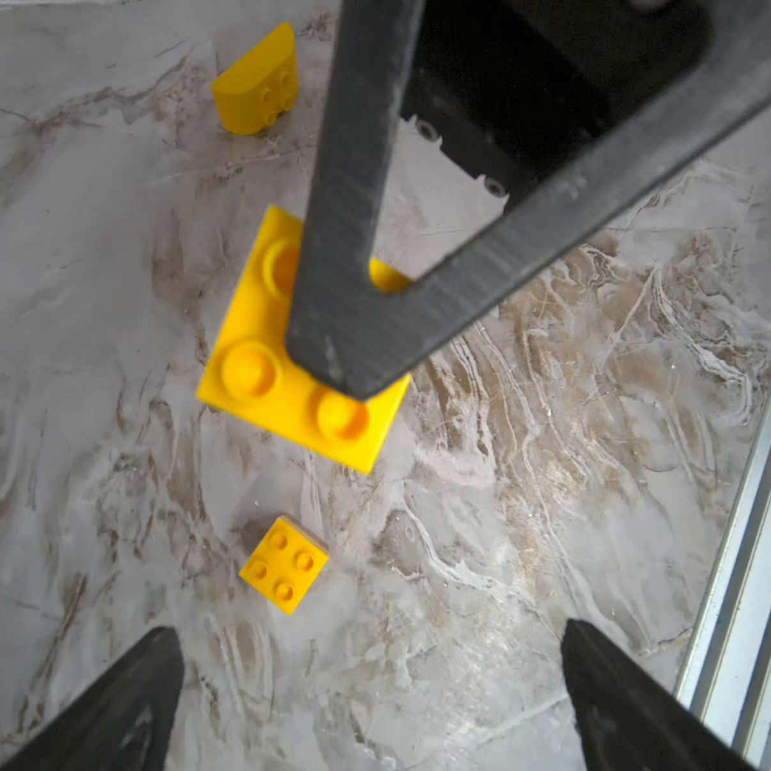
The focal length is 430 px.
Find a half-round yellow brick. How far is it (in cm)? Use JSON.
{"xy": [256, 84], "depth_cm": 26.3}
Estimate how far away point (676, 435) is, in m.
0.28
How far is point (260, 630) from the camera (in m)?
0.24
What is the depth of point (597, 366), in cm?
28.5
